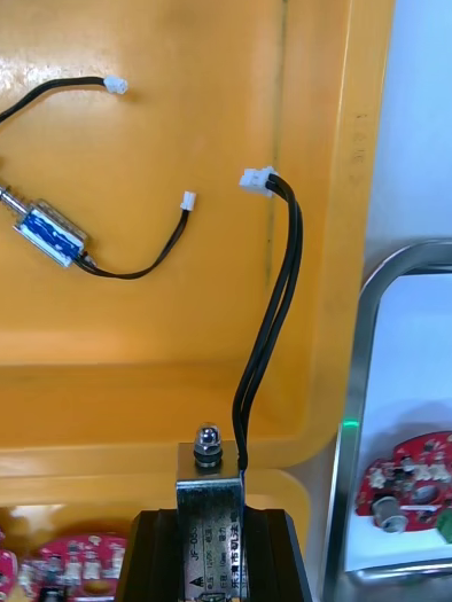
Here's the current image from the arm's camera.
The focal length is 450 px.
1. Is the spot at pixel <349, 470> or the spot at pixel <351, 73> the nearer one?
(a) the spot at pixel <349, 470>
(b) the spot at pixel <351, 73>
b
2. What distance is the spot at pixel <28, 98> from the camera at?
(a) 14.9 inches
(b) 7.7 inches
b
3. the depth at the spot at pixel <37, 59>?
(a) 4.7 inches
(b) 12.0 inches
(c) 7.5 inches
c
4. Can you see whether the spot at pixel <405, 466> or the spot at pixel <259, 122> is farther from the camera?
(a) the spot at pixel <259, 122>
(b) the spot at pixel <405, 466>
b
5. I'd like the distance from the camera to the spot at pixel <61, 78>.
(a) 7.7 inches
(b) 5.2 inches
a
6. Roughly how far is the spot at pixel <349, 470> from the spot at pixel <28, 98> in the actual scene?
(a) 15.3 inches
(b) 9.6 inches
b
